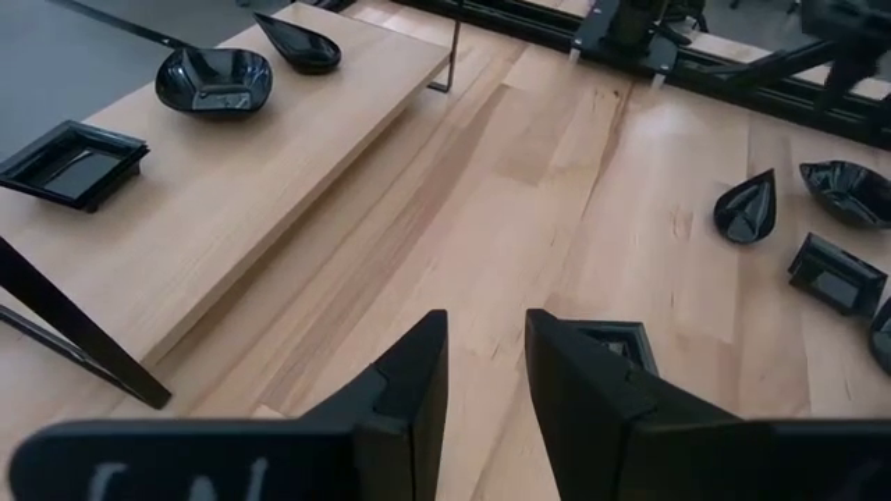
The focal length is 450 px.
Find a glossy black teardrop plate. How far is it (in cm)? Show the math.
Location: (746, 203)
Edge pixels: (738, 185), (763, 236)
Size in pixels = √((763 − 738)² + (236 − 185)²) = 57 px
Actual size ≈ 5.3 cm
Distance from the camera = focal length × actual size / size in pixels = 450 × 5.3 / 57 = 41.8 cm
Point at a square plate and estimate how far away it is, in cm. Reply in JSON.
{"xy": [73, 167], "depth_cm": 29.6}
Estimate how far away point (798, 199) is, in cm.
44.2
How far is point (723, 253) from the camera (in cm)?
38.5
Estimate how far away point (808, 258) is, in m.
0.370
